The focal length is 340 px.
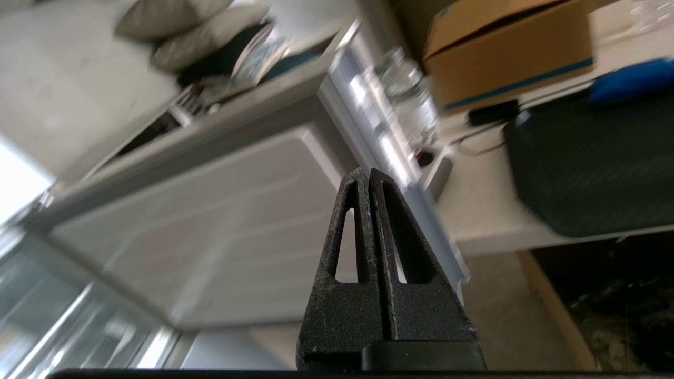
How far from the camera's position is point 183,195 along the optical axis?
418 mm

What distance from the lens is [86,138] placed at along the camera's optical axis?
4.283 feet

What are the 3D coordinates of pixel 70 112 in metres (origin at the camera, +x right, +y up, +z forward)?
(-1.014, 0.306, 1.277)

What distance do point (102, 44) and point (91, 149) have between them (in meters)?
0.47

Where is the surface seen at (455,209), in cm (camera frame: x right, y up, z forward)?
(19.1, -2.7, 55.3)

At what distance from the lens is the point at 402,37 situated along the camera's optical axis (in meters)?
2.97

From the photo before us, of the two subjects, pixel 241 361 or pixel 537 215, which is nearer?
pixel 537 215

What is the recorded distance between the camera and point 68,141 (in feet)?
4.11

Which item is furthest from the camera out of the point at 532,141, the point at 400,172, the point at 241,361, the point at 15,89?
the point at 15,89

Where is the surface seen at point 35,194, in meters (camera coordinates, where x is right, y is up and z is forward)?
(-0.487, -0.002, 0.544)

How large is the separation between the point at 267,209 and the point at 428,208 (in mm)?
188

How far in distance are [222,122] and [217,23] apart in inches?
51.70

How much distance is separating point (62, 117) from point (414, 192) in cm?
143.9

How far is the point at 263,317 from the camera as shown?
0.60 m

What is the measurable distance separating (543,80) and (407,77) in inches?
10.27

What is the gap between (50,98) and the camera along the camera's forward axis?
1233 millimetres

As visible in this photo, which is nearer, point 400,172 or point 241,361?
point 400,172

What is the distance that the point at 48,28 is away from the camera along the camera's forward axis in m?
1.27

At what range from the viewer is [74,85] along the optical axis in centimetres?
131.0

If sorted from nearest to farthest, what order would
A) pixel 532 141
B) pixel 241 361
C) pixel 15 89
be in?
pixel 532 141
pixel 241 361
pixel 15 89

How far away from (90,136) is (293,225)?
4.341ft

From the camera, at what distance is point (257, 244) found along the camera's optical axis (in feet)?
1.48

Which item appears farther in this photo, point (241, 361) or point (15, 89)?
point (15, 89)
